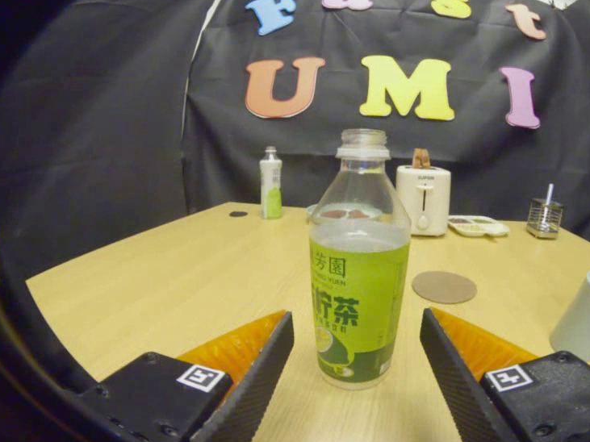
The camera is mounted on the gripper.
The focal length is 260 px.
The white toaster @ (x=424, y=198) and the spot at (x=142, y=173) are 89.2 centimetres apart.
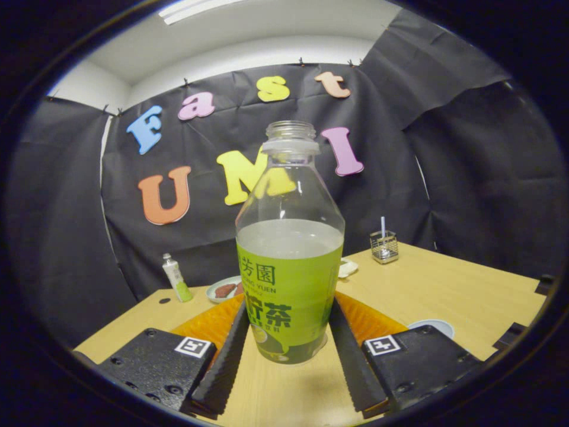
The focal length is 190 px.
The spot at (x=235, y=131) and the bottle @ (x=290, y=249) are 94.7 centimetres apart.
